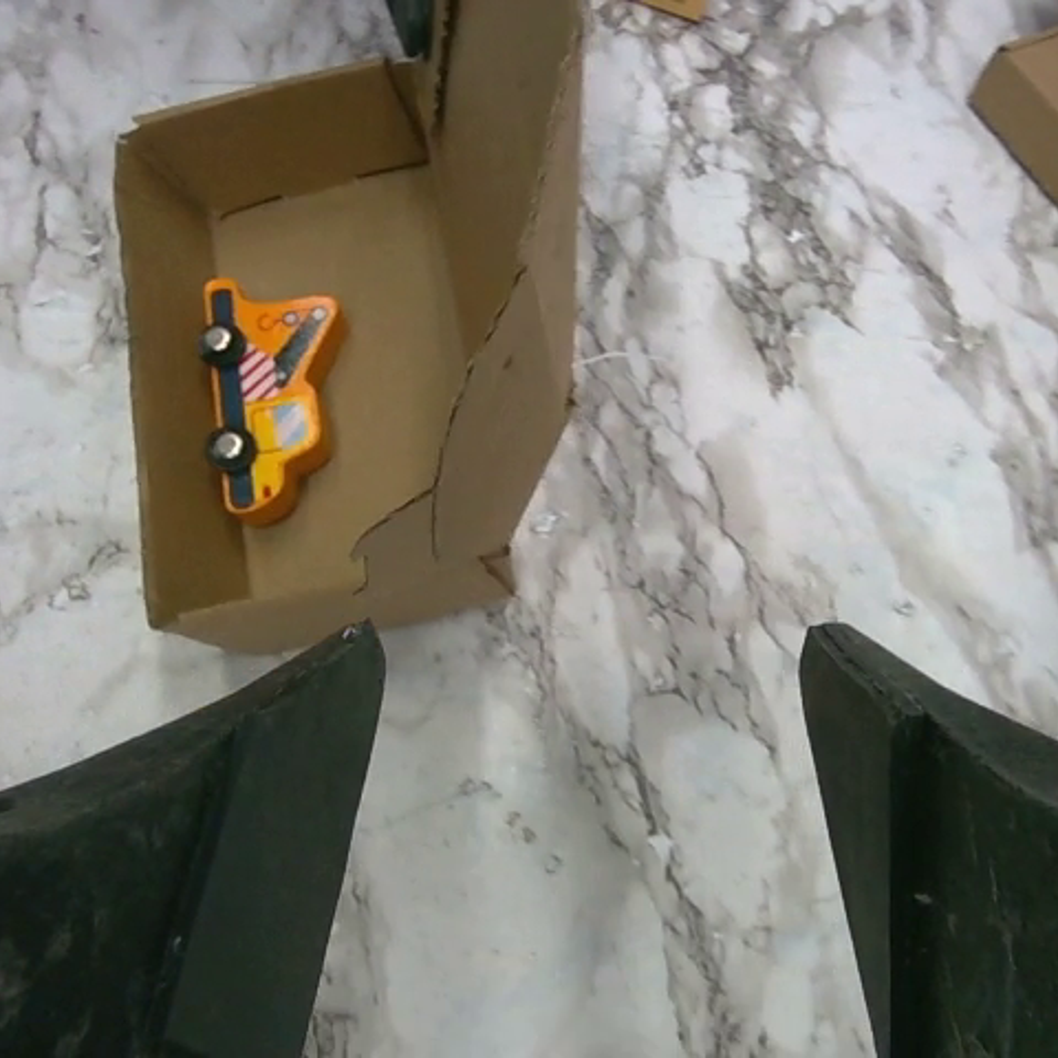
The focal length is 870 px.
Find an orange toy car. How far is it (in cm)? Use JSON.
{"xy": [270, 351], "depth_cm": 30.1}
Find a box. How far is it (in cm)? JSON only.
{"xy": [408, 188], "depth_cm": 33.8}
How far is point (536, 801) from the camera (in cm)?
29.1
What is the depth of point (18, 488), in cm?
30.0
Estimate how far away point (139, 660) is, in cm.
28.6
